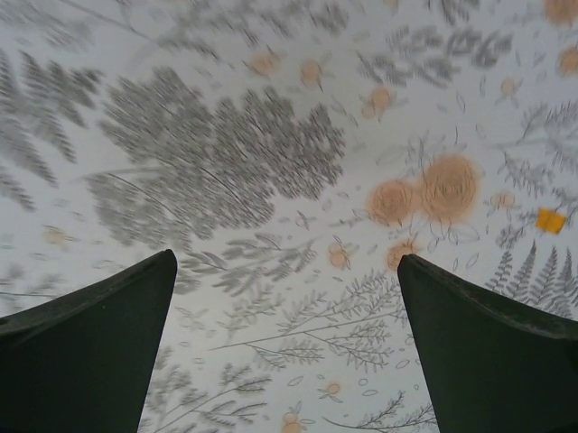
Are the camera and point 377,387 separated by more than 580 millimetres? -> no
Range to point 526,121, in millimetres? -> 243 millimetres or so.
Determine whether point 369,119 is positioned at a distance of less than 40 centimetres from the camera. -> yes
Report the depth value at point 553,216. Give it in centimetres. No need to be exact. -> Close to 26 centimetres.
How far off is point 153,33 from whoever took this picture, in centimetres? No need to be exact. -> 20 centimetres.
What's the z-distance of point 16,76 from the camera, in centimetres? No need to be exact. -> The depth is 19 centimetres.
